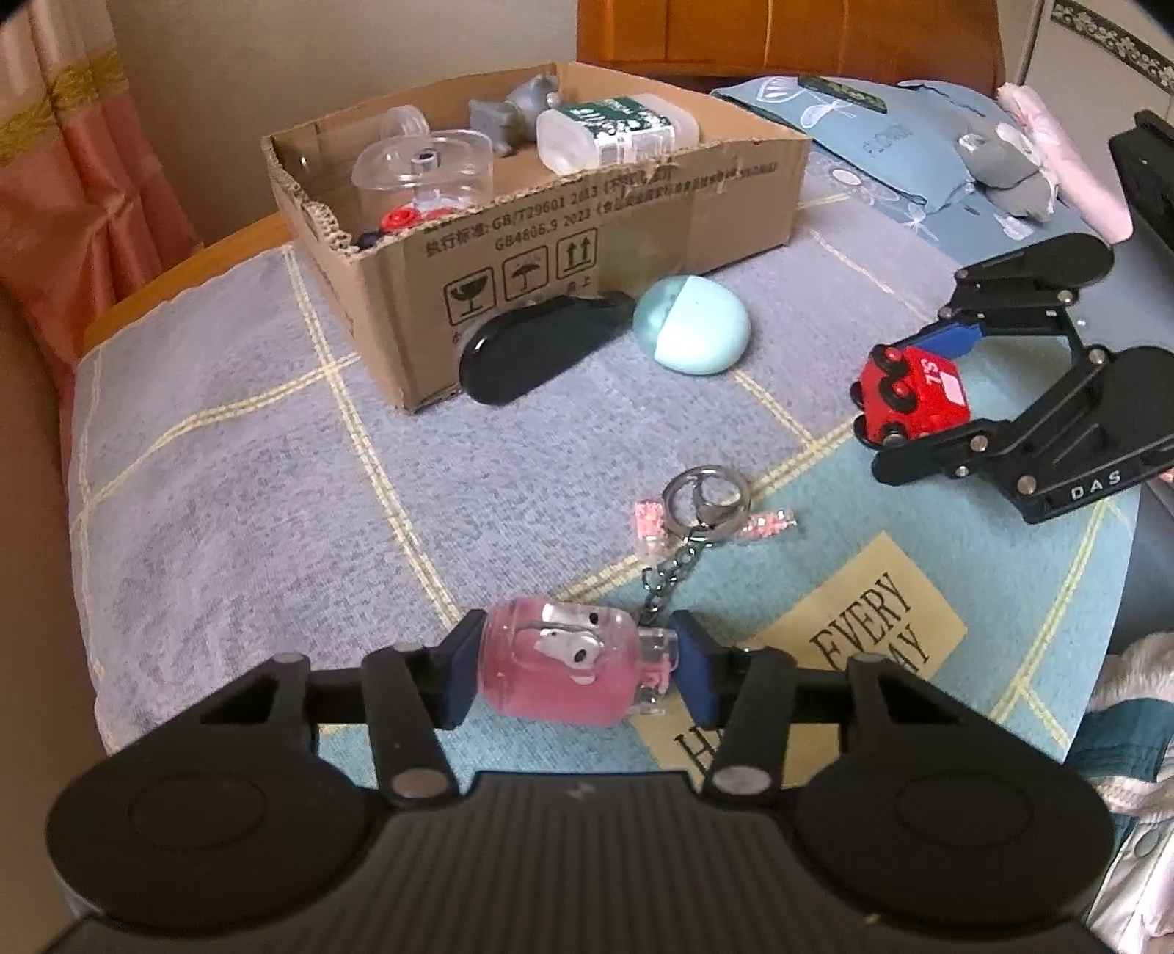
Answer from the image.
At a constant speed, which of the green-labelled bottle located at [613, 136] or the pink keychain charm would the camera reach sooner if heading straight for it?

the pink keychain charm

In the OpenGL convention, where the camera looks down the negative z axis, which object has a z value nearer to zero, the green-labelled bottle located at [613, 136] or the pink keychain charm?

the pink keychain charm

